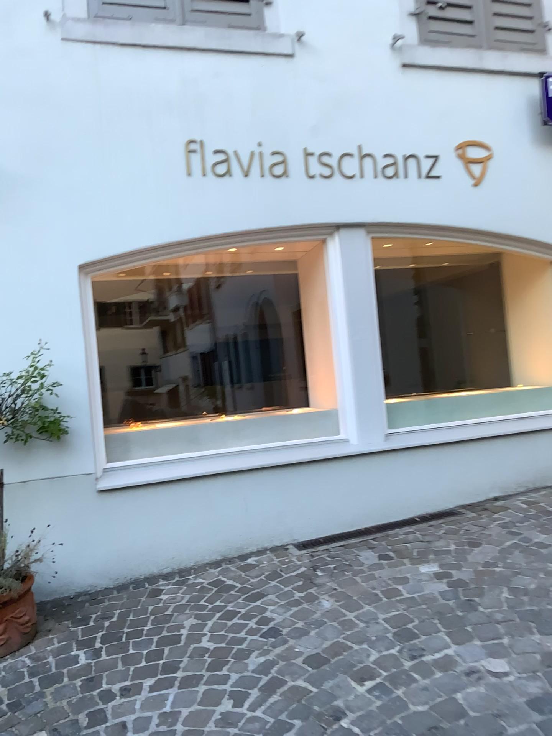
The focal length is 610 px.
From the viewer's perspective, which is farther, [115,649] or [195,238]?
[195,238]

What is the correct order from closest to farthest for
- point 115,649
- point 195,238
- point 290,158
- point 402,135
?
point 115,649 < point 195,238 < point 290,158 < point 402,135

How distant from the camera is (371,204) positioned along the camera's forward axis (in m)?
3.76

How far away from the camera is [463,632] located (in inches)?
93.1

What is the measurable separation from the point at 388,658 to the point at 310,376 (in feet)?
6.88

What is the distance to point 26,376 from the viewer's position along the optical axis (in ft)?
9.55

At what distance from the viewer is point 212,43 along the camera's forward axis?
3545 millimetres

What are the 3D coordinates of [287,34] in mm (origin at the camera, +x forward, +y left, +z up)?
(3697, -77, 1963)

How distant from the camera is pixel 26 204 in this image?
10.5 ft

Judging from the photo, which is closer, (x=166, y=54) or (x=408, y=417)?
(x=166, y=54)

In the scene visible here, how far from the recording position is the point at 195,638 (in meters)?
2.60

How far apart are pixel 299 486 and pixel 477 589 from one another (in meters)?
1.19

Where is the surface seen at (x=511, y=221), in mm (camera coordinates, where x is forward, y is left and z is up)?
(4055, -1568, 917)

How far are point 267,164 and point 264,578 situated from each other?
2.32 meters

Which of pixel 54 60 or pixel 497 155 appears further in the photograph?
pixel 497 155

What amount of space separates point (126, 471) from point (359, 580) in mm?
1351

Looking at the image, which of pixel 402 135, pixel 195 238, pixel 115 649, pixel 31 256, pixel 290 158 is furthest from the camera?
pixel 402 135

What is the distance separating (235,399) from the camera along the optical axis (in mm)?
3748

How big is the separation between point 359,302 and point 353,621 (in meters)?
1.93

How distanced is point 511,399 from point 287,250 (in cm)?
186

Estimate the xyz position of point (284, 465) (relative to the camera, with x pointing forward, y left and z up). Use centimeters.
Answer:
(355, -6, -61)

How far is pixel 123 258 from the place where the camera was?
3.33 meters

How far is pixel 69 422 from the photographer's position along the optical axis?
322cm
